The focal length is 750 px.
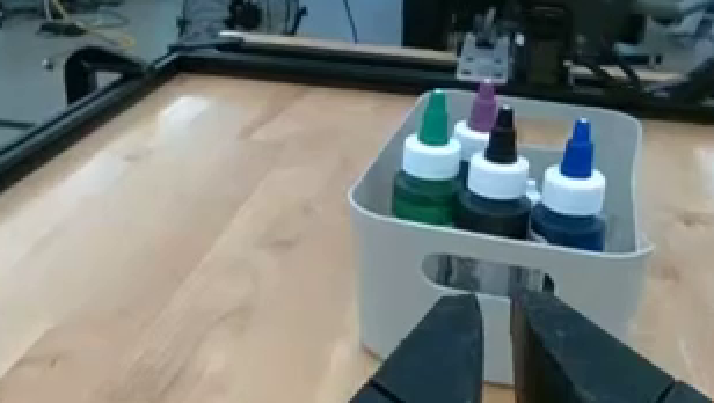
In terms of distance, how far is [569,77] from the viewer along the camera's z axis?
741 millimetres

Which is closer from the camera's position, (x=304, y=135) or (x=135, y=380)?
(x=135, y=380)

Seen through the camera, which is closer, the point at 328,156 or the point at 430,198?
the point at 430,198

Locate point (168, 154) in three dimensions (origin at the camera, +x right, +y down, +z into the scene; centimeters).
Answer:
(-14.6, -3.8, 60.1)

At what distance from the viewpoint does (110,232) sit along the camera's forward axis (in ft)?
1.596

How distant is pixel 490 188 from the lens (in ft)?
1.105

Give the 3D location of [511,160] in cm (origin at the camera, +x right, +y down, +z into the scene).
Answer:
(7.1, -1.9, 33.8)

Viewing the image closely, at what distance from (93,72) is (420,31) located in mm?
587

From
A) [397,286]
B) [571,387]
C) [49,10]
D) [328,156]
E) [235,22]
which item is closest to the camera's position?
[571,387]

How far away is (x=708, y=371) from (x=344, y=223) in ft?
0.786

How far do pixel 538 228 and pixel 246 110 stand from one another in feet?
1.377

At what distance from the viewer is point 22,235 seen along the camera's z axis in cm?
48.1

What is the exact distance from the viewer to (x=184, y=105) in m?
0.705

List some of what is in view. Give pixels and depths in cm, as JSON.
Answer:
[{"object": "whitish tray", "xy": [430, 267], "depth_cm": 33.6}]

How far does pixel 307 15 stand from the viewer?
3.427 m

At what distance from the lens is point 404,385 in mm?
75

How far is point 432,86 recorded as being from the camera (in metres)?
0.747

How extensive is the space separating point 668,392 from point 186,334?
34.5 centimetres
